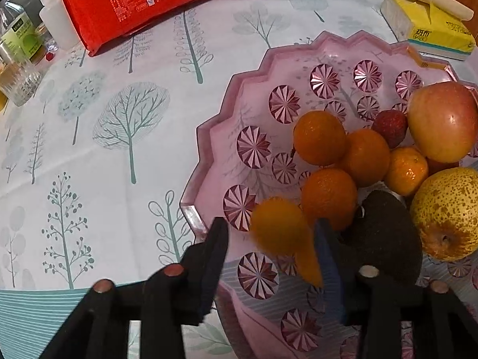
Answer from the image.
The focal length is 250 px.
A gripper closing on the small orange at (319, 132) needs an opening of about 1.5 in.
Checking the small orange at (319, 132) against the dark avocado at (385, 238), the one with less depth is the dark avocado.
